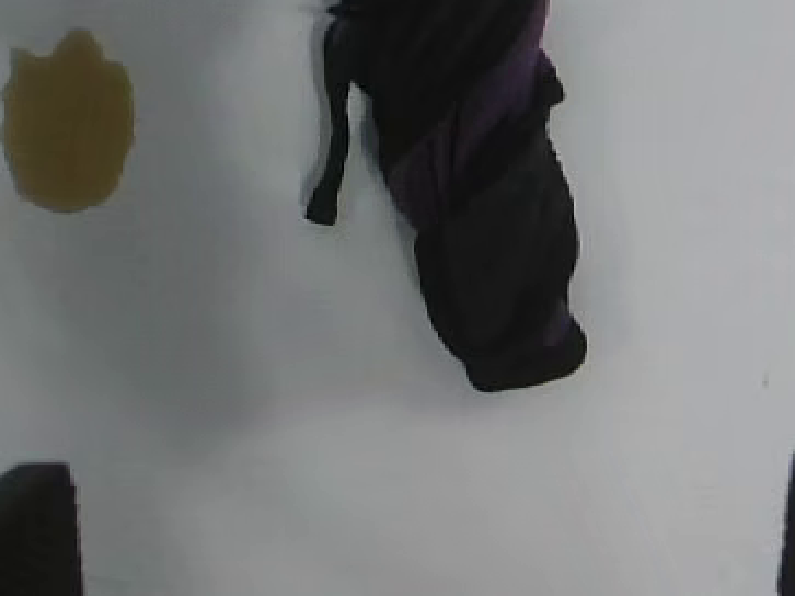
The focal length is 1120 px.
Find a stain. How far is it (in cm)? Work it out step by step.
Location: (68, 99)
Edge pixels: (67, 36), (67, 211)
Size in the image = 211 − 36 = 175 px
Actual size ≈ 4.7 cm
Depth = focal length × actual size / size in the image = 1120 × 4.7 / 175 = 30.1 cm
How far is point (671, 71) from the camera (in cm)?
26.3
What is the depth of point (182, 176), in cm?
29.4
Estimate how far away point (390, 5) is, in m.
0.250
